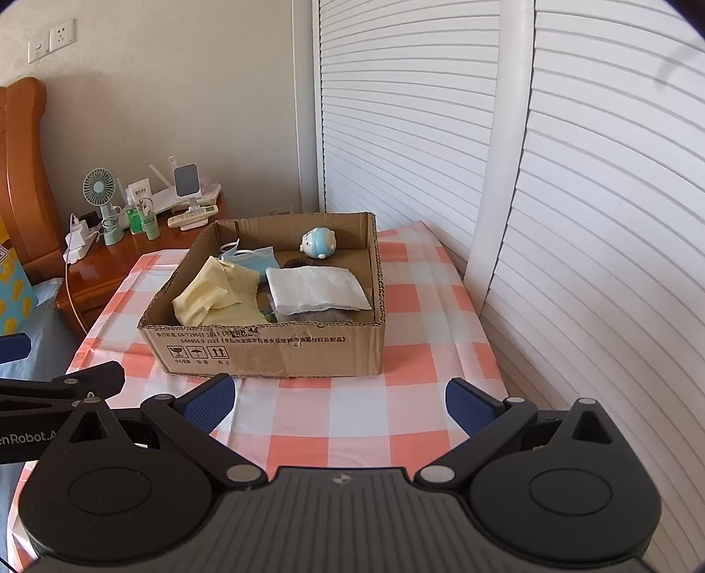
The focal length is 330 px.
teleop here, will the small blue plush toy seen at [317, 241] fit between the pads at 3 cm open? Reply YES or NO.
NO
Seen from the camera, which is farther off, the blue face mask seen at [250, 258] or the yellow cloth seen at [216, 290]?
the blue face mask
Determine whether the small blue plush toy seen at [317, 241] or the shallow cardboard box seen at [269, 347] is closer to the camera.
The nearer one is the shallow cardboard box.
